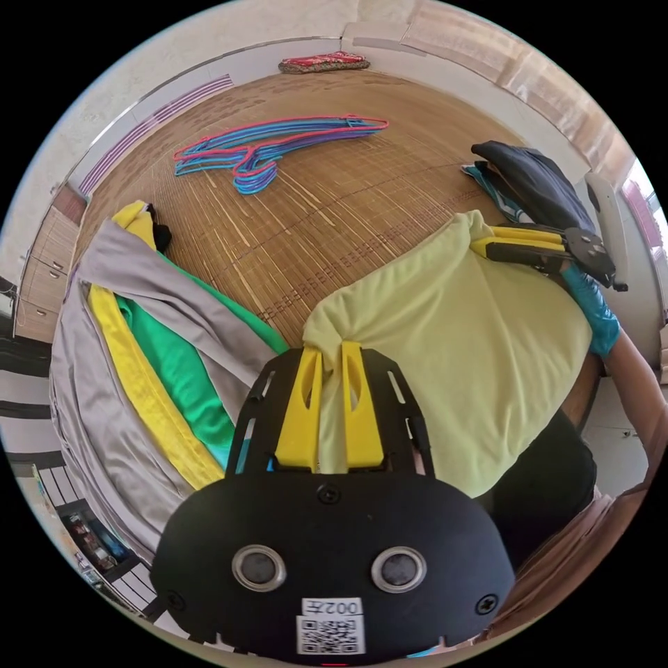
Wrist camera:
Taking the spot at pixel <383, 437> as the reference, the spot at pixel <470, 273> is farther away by 15.1cm.
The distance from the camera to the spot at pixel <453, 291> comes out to 21.1cm.
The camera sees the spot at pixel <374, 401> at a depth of 8.2cm.
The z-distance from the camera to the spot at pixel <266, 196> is 24.8cm.
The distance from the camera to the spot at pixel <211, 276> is 22.5cm.
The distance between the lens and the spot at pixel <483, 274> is 21.7cm.
